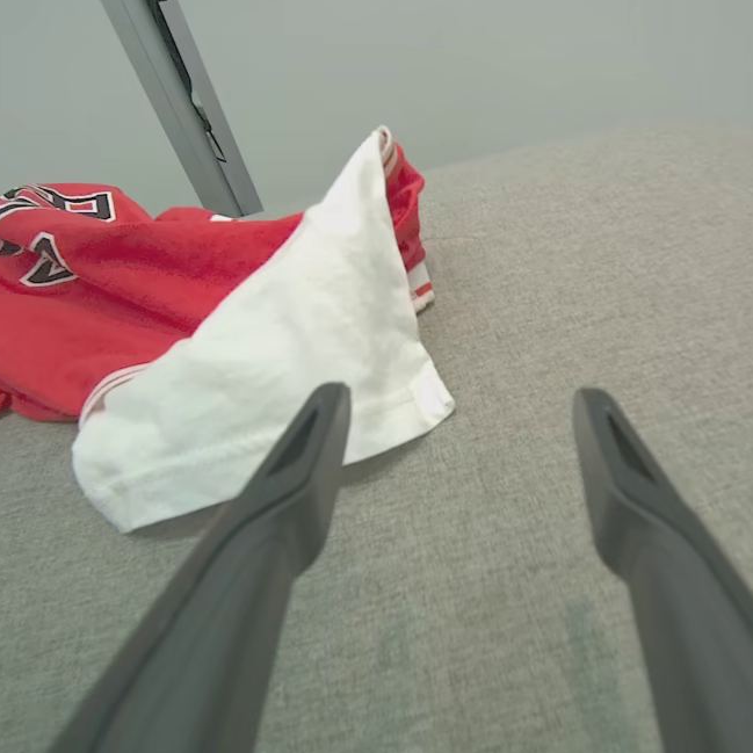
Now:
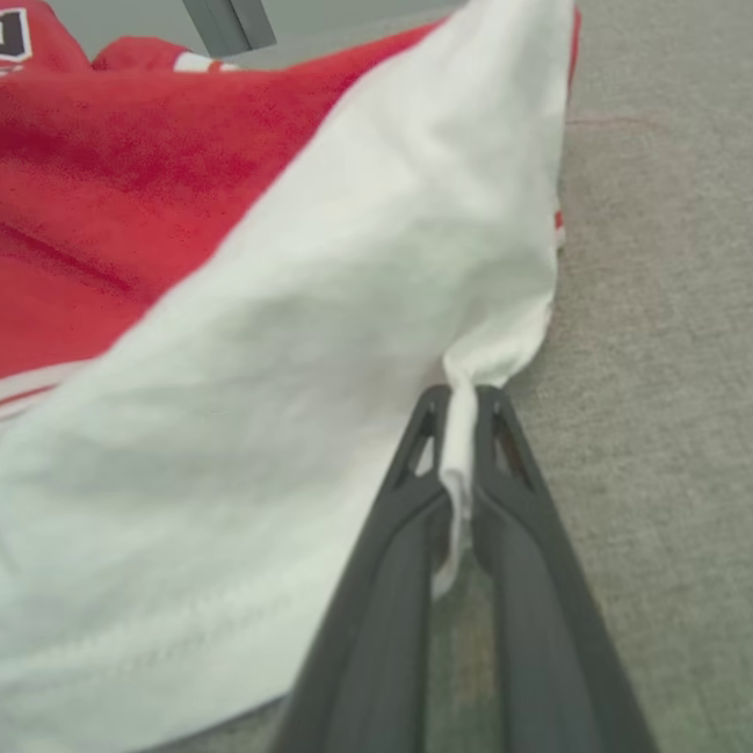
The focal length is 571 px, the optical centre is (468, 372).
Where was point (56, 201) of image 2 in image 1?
[155, 286]
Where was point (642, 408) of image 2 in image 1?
[467, 370]
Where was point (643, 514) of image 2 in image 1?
[462, 412]
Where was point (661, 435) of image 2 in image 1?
[475, 380]
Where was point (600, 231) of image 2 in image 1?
[456, 294]
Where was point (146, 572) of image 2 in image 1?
[212, 429]
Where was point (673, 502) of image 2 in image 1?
[477, 406]
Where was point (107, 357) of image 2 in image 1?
[198, 335]
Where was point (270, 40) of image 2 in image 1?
[261, 210]
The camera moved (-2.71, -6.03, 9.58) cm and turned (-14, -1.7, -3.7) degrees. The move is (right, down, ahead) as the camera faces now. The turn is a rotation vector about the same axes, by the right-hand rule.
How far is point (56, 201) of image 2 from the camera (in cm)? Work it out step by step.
In image 1: (155, 286)
Lens distortion: too large to triangulate
Depth ≈ 11.9 cm
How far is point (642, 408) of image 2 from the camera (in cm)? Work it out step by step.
In image 1: (467, 370)
Lens distortion: small
Without the rotation = (467, 370) rotated by (14, 1.7, 3.7) degrees = (489, 228)
Parallax in y = 228 − 408 = -180 px
Pixels from centre = 228 − 372 = -144 px
Depth = (focal length × move down − pixels from centre × move ahead) / parallax = (571 × (-6.03) − (-144) × 9.58) / (-180) = (-3443.13 − (-1379.52)) / (-180) = -2063.61 / (-180) = 11.5 cm
